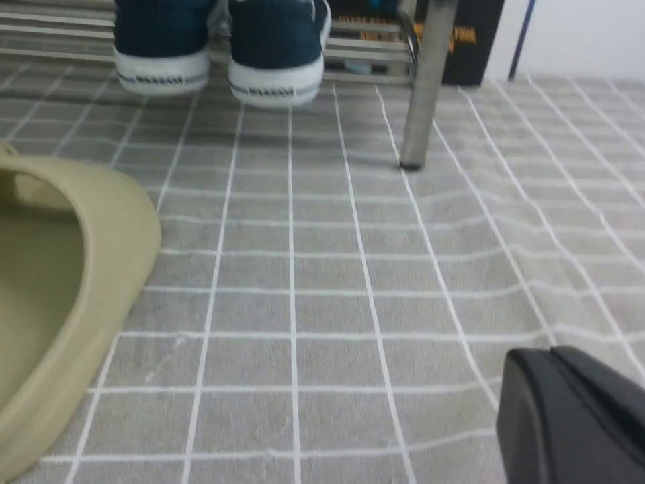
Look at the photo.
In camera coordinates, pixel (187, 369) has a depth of 31.4 centimeters.
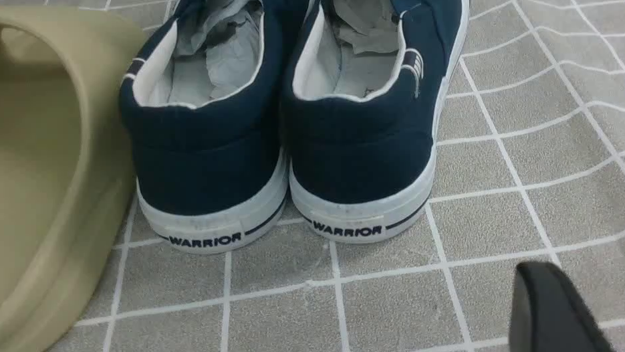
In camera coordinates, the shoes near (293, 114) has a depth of 24.8 centimeters.
